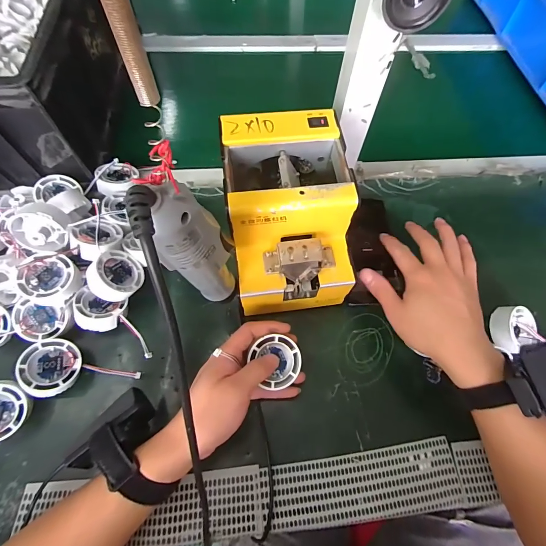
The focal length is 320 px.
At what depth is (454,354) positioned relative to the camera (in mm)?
299

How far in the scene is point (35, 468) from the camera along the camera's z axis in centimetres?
34.3

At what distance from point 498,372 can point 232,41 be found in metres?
0.683

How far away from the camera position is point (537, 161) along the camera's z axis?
509 mm

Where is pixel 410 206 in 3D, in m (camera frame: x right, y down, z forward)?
(0.206, -0.100, 0.467)

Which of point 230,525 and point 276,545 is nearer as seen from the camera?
point 230,525

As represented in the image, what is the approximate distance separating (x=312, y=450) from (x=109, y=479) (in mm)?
187

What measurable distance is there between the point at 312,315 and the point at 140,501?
242mm

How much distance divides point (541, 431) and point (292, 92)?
1.132 meters

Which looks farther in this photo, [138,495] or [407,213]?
[407,213]

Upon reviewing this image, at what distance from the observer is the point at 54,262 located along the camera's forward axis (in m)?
0.363

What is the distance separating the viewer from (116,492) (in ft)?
0.890

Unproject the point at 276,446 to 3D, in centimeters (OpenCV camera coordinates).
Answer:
(0.5, 17.9, 34.5)

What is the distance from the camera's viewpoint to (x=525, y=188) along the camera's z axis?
18.59 inches

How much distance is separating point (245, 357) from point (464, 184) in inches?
16.18

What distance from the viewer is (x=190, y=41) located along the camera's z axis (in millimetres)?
603

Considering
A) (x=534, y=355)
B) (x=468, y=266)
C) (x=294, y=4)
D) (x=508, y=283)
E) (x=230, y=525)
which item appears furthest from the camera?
(x=294, y=4)

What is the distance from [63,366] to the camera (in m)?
0.357

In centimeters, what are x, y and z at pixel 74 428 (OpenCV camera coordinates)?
(-20.3, 15.9, 35.1)

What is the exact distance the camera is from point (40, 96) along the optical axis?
34.8 cm

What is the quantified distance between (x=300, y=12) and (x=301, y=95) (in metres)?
0.256

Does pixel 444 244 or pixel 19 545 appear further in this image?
pixel 444 244

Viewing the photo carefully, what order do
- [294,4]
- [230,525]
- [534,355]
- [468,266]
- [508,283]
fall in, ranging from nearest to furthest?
[534,355] < [230,525] < [468,266] < [508,283] < [294,4]
